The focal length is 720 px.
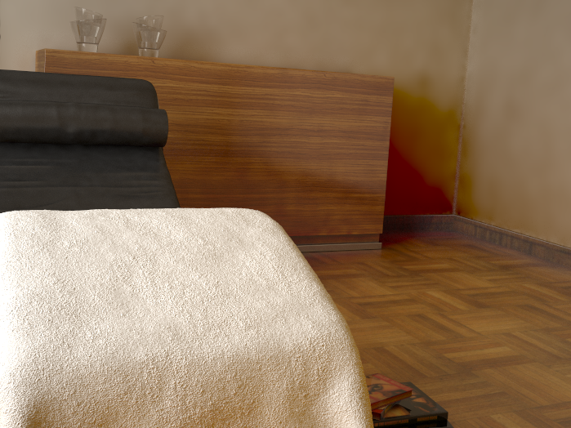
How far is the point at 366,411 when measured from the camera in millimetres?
1248

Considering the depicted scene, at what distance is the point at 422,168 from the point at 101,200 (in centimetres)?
251

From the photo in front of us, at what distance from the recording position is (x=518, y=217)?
12.9 ft

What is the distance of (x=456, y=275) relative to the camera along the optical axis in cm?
330

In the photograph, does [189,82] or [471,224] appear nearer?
[189,82]

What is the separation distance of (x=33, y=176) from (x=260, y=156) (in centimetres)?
134

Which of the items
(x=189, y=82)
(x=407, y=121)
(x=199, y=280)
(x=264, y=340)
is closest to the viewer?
(x=264, y=340)

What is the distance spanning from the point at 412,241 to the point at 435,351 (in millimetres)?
1778

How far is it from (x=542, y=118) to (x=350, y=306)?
5.72ft

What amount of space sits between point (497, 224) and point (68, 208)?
2.68m

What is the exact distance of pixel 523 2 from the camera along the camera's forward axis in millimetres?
3861

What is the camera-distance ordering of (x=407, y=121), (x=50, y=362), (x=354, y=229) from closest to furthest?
(x=50, y=362) < (x=354, y=229) < (x=407, y=121)

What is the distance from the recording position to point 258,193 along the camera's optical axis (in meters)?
3.44

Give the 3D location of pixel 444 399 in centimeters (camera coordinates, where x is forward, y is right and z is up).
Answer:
(194, 43, -50)

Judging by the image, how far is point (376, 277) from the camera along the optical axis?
3191 millimetres

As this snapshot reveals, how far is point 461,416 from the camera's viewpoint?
1.84 meters

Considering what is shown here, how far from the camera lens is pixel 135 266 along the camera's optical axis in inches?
52.7

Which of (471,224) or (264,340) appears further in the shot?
(471,224)

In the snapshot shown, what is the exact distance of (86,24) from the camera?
3078mm

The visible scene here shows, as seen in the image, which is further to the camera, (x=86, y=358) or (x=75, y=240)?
(x=75, y=240)

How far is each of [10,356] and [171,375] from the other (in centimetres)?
24

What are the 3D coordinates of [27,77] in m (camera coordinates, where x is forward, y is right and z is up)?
(2.44, -0.87, 0.46)

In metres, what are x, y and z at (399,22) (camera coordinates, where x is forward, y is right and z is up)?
(4.07, 0.65, 1.10)
